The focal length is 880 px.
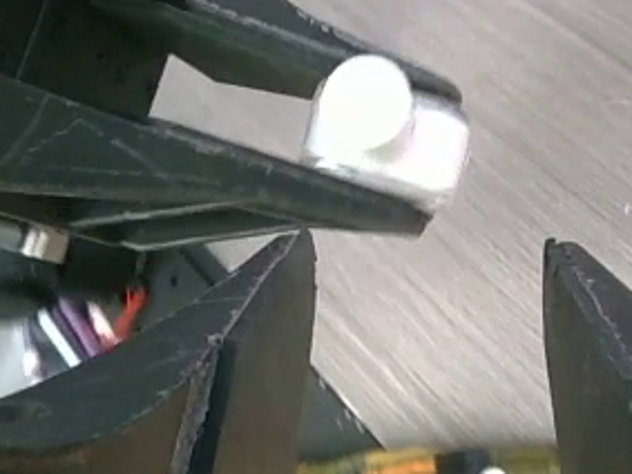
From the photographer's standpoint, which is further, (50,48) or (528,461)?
(528,461)

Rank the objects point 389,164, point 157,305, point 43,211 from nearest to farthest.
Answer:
point 389,164 < point 43,211 < point 157,305

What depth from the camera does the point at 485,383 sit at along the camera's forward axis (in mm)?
428

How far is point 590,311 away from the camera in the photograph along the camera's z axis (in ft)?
0.339

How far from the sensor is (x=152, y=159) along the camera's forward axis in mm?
173

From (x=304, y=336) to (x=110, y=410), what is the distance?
7.3 centimetres

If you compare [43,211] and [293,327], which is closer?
[293,327]

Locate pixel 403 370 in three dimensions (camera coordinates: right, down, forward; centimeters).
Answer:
(4.5, 6.7, 45.4)

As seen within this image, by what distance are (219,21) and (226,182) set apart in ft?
0.106

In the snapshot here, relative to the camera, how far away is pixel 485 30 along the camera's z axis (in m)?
0.438

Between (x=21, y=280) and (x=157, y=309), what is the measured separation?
103 millimetres

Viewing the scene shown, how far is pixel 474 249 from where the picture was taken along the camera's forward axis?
0.435 meters

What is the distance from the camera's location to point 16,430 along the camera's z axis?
72mm

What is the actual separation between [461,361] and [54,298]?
0.215 meters

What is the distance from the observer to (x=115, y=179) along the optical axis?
0.170 meters

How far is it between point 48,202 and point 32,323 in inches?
17.07

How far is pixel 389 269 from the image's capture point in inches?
18.20

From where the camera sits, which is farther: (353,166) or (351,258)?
(351,258)

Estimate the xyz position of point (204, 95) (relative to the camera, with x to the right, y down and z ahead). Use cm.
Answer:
(-6.7, -8.7, 54.4)

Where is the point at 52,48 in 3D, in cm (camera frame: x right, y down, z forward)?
(-5.5, -4.0, 19.1)

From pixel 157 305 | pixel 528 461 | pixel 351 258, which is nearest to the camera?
pixel 528 461

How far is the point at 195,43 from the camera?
0.189m

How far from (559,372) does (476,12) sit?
1.157 feet
